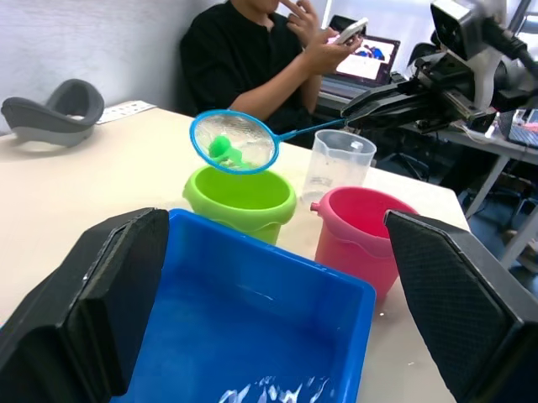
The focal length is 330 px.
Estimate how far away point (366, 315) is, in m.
0.251
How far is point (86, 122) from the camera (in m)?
0.585
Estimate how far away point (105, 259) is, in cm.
6.4
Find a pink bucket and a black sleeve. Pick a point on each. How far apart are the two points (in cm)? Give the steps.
Pink bucket: at (354, 245), depth ≈ 32.0 cm
Black sleeve: at (212, 77), depth ≈ 89.2 cm
Offset in the image plane ≈ 43.8 cm
Depth offset = 89.2 - 32.0 = 57.2 cm
Distance = √(offset in the image plane² + depth offset²) = √(43.8² + 57.2²) = 72.0 cm
